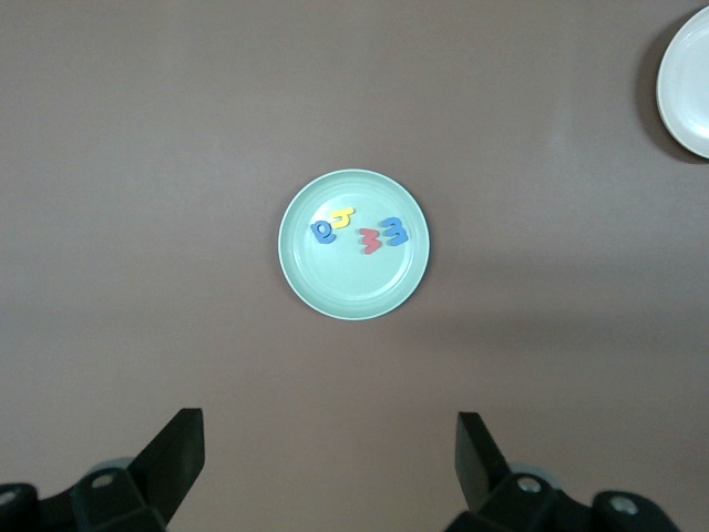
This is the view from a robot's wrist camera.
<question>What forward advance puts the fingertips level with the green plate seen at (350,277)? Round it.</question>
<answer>0.43 m.</answer>
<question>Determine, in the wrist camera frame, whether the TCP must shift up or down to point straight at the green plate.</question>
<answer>Up.</answer>
